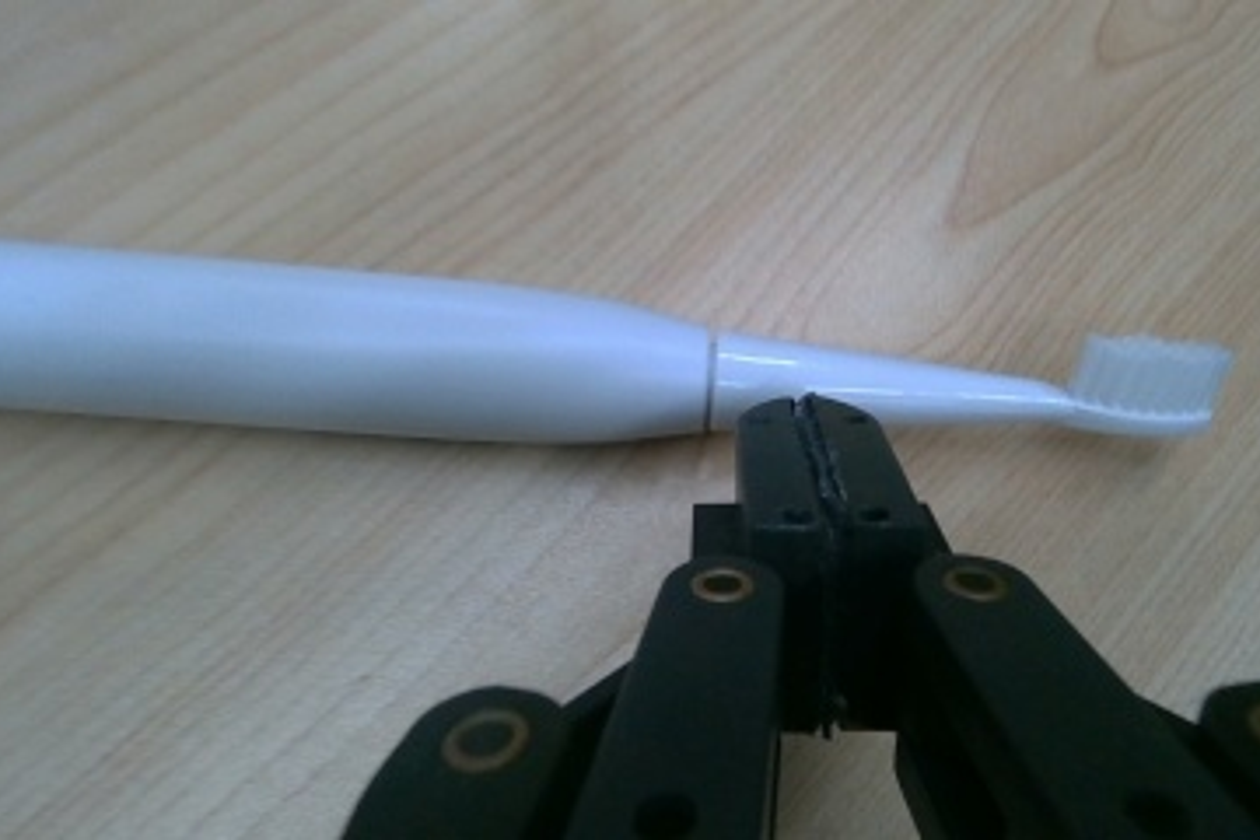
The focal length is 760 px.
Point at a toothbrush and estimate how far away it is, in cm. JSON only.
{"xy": [414, 351], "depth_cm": 11.1}
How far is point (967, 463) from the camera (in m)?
0.13
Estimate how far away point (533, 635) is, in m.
0.12
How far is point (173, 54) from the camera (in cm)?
14.6
